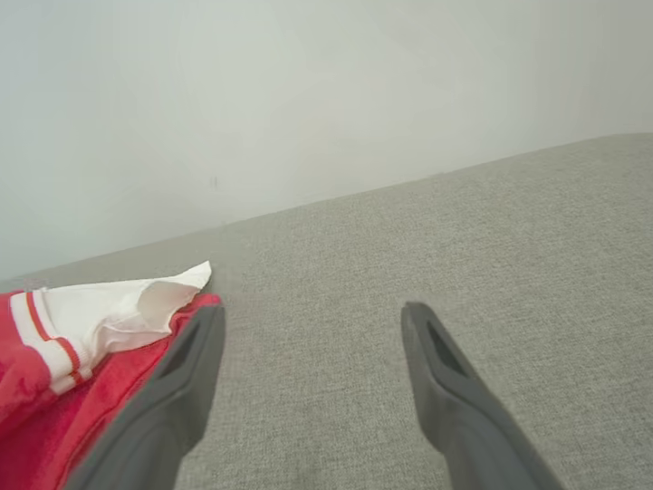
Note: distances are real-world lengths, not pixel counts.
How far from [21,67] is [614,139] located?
2.087 feet

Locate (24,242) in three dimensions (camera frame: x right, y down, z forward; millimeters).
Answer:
(-420, -4, 613)

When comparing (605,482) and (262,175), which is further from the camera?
(262,175)

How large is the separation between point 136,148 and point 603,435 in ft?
1.860

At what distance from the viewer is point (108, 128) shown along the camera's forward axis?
0.556 metres

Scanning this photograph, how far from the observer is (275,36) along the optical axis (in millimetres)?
520

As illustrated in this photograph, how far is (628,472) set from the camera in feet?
0.460

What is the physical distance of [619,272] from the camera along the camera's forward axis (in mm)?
230

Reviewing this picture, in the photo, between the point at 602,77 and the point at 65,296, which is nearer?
the point at 65,296

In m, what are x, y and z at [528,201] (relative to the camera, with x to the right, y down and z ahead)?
(0.147, -0.031, 0.323)

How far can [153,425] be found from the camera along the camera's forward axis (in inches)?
2.91

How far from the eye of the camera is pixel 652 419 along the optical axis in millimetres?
155

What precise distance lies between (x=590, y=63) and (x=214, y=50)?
434 millimetres

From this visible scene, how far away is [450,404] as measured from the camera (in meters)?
0.078

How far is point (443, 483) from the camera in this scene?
0.497 feet

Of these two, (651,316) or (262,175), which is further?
(262,175)

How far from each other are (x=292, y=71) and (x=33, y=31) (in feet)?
0.945

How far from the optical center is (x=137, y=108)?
21.55 inches

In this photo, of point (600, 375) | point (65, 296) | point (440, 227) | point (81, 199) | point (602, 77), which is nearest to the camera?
point (600, 375)

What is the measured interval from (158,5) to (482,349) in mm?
500

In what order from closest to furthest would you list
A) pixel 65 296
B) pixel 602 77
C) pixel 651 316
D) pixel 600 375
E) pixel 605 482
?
pixel 605 482 → pixel 600 375 → pixel 651 316 → pixel 65 296 → pixel 602 77

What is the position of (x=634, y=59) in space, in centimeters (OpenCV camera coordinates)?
(35.9, -21.6, 53.0)

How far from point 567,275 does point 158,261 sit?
12.12 inches
